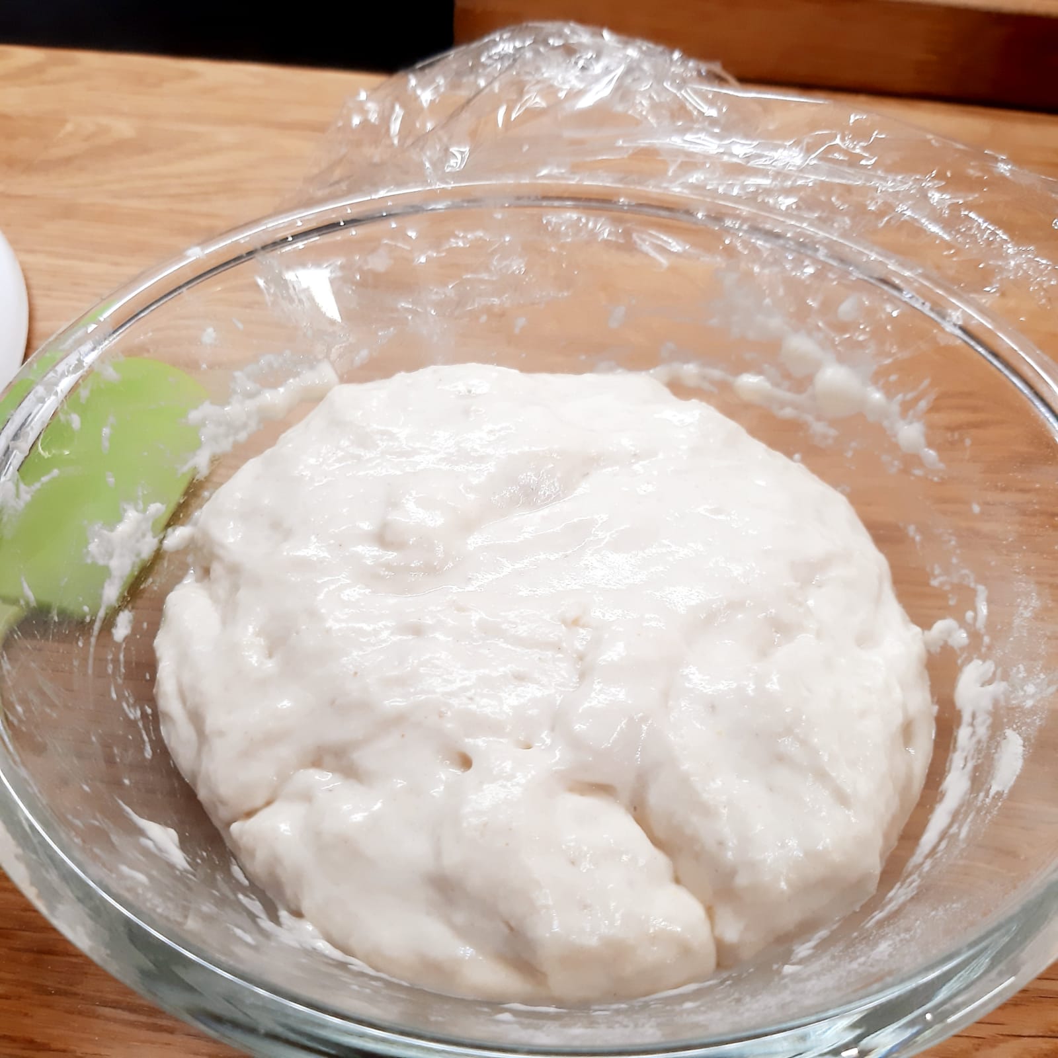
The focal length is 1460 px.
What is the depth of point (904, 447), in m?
0.403
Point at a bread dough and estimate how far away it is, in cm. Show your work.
Position in the image: (543, 682)
Edge pixels: (167, 613), (924, 756)
Size in the image = √((924 − 167)² + (756 − 613)²) = 770 px
Real size ≈ 17.0 cm
Depth = focal length × real size / size in the image = 1460 × 17.0 / 770 = 32.2 cm
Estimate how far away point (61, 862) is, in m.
0.287
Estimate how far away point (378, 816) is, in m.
0.305
